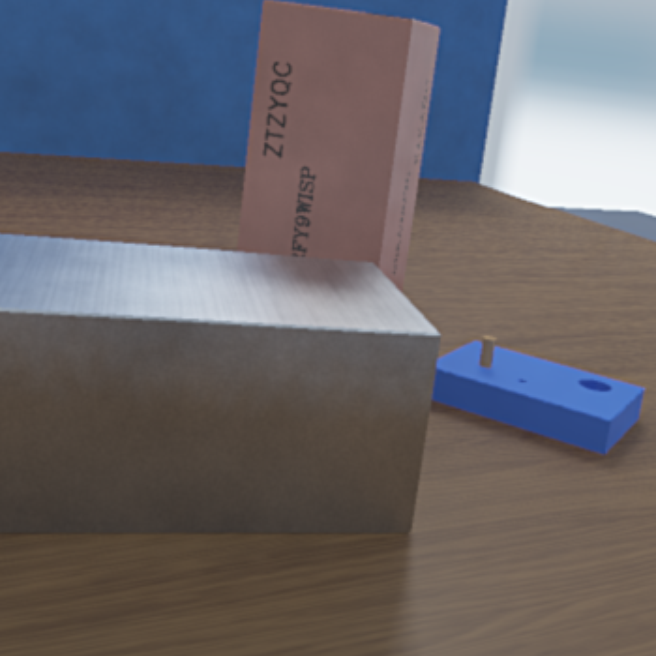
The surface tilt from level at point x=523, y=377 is 0 degrees.
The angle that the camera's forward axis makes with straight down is 73 degrees.
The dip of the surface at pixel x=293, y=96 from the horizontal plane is 90 degrees.
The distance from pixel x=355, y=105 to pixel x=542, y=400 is 16.7 centimeters.
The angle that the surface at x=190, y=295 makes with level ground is 0 degrees.
